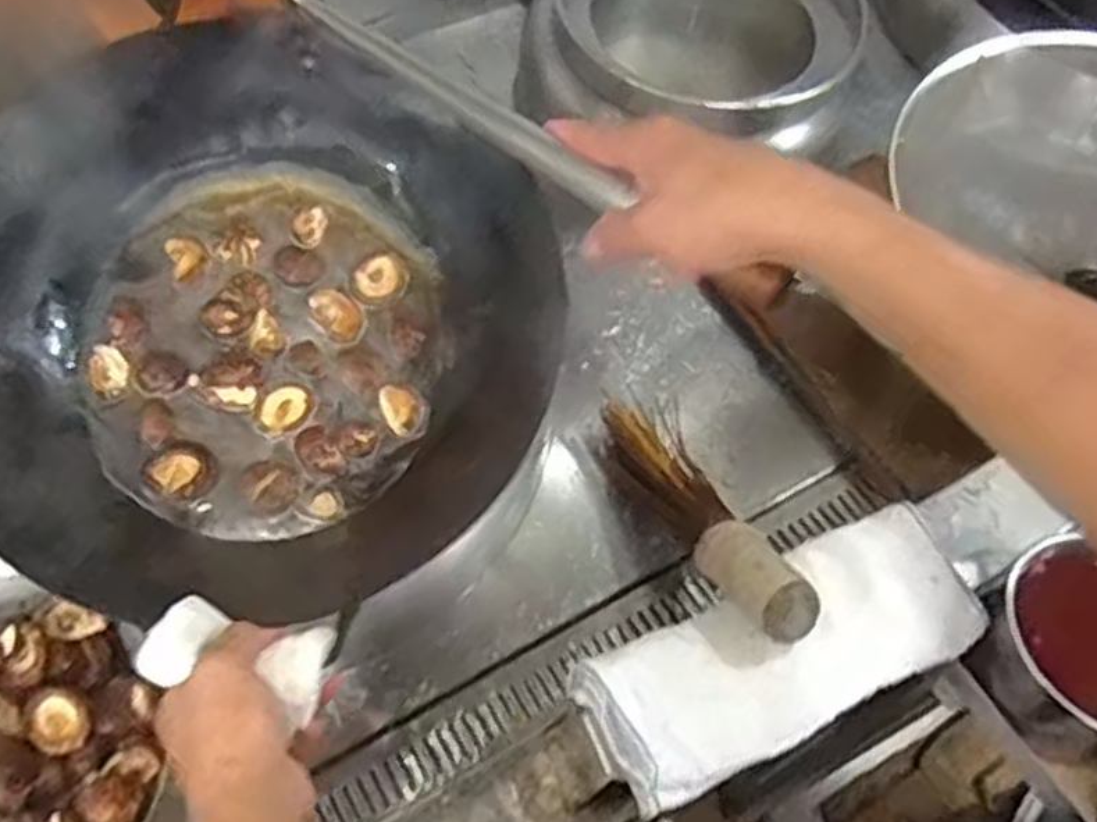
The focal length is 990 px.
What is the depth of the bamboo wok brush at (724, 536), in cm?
81.6
